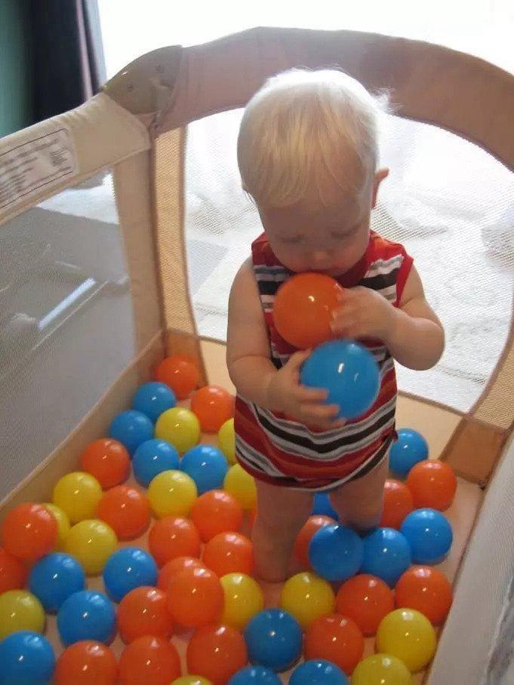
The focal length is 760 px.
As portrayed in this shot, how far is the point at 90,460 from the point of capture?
3.76 ft

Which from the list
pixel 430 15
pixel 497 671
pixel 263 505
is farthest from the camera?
pixel 430 15

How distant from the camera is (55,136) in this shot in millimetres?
907

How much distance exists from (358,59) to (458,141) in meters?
0.16

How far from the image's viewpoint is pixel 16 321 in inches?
38.0

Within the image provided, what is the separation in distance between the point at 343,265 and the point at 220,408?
0.59m

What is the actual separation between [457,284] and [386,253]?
0.93ft

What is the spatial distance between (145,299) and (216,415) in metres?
0.22

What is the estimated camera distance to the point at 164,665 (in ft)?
2.83

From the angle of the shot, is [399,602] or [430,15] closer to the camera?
[399,602]

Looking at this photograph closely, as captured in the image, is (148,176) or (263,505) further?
(148,176)

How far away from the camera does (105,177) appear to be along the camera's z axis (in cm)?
104

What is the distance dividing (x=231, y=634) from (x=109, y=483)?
13.9 inches

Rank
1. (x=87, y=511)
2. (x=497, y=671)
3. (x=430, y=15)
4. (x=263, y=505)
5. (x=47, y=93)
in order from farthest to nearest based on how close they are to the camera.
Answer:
(x=47, y=93)
(x=430, y=15)
(x=87, y=511)
(x=263, y=505)
(x=497, y=671)

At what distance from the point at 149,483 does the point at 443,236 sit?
56 cm

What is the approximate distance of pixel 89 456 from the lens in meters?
1.15

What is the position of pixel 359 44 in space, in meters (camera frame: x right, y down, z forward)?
(0.12, -0.36, 0.91)

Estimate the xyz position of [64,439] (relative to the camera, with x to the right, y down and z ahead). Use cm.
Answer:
(-29, 14, 113)

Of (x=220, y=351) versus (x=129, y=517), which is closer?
(x=129, y=517)

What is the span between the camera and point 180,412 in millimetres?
1226

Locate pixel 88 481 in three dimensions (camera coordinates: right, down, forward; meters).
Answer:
(-0.25, 0.20, 1.11)

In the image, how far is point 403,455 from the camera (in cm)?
115

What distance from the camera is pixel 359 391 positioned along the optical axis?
67 cm
